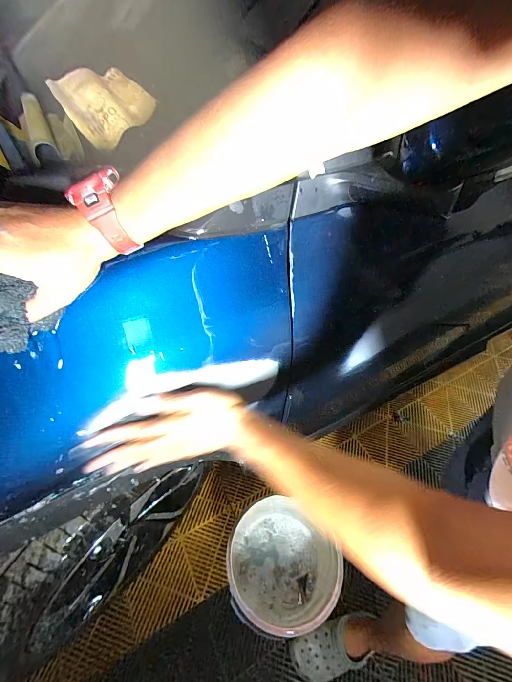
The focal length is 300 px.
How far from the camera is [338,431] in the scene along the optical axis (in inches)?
54.50

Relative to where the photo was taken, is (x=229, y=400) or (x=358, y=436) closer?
(x=229, y=400)

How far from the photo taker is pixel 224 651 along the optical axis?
91.9 centimetres

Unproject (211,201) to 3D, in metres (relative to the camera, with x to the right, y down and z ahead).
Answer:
(-0.040, -0.127, 0.277)

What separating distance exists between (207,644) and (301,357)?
995mm

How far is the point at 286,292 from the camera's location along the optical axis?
0.431 m

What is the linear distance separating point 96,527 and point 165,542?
0.645 metres

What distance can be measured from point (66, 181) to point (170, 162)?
0.563 feet

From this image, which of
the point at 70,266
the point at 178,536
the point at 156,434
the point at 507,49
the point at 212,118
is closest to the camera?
the point at 507,49

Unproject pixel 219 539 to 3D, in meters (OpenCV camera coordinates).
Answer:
(-0.132, 0.714, 1.087)

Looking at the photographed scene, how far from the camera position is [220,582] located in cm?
100.7

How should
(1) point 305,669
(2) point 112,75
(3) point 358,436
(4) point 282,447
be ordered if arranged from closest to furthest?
(4) point 282,447 → (2) point 112,75 → (1) point 305,669 → (3) point 358,436

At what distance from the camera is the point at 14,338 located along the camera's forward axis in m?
0.282

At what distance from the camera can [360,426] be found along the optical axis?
1.409m

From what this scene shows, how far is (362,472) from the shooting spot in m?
0.311

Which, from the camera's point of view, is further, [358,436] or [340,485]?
[358,436]

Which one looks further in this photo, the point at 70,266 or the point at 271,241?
the point at 271,241

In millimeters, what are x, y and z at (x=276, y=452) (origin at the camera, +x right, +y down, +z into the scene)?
(23, 127, 342)

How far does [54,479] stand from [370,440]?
1.302m

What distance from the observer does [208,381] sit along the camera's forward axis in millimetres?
418

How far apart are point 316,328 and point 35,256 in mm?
415

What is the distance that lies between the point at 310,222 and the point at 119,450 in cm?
39.6

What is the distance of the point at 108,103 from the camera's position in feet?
1.354
